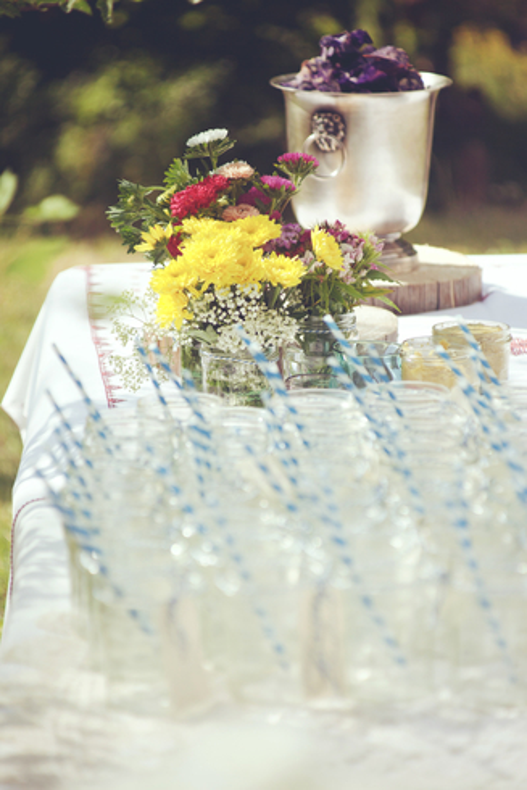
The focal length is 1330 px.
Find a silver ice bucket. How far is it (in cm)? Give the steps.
Pixel: (365, 158)
Endpoints: (294, 74), (410, 268)
Size in the image = sqrt((410 - 294)**2 + (268 - 74)**2) = 226 px
Physical size ~ 28.4 cm
Distance from the camera = focal length * physical size / size in the image = 1330 * 28.4 / 226 = 167.1 cm
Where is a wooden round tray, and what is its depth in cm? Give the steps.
Pixel: (435, 282)
Endpoints: (365, 302), (481, 271)
Size in the image = sqrt((481 - 365)**2 + (302 - 271)**2) = 120 px
Physical size ~ 15.5 cm
Distance from the camera = focal length * physical size / size in the image = 1330 * 15.5 / 120 = 171.8 cm
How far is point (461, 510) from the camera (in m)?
0.927
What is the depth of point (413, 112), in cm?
165.7
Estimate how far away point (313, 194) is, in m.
1.704
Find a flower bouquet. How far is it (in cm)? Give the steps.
Pixel: (240, 252)
Endpoints: (118, 203), (385, 300)
Size in the image = sqrt((385 - 118)**2 + (300 - 203)**2) = 284 px
Physical size ~ 28.0 cm
Distance from the camera = focal length * physical size / size in the image = 1330 * 28.0 / 284 = 131.1 cm
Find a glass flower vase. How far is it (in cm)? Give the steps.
Pixel: (234, 376)
Endpoints: (202, 361), (269, 390)
Size in the image = sqrt((269 - 202)**2 + (390 - 361)**2) = 73 px
Physical size ~ 7.0 cm
Distance from the camera = focal length * physical size / size in the image = 1330 * 7.0 / 73 = 127.5 cm
